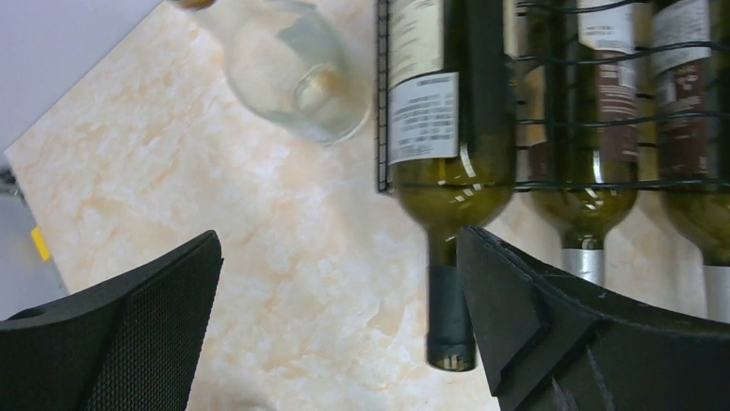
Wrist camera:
Q: In a swap of the black bottle cap at (449, 337) and the dark green wine bottle at (693, 10), is the black bottle cap at (449, 337)'s trip across the image toward the left or right?
A: right
Q: Supposing the image were spun a quarter turn twice, would the dark green wine bottle at (693, 10) lie to the left or right of the black bottle cap at (449, 337)?
A: left
